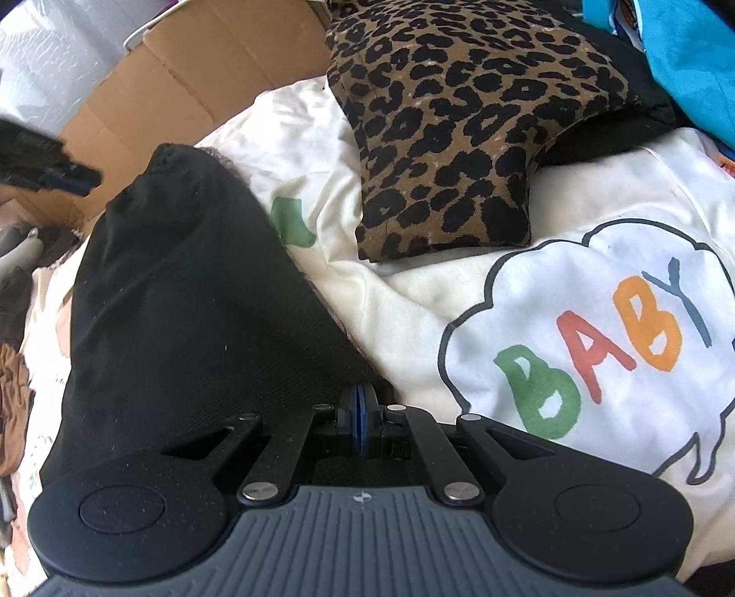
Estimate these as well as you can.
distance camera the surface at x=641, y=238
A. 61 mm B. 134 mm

B

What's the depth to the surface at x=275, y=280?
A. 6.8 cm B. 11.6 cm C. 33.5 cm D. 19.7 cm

D

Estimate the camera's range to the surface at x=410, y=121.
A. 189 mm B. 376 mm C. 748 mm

A

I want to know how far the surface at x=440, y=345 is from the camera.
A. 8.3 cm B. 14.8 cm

B

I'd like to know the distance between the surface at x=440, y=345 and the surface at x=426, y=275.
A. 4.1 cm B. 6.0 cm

A

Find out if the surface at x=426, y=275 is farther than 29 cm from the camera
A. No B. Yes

A

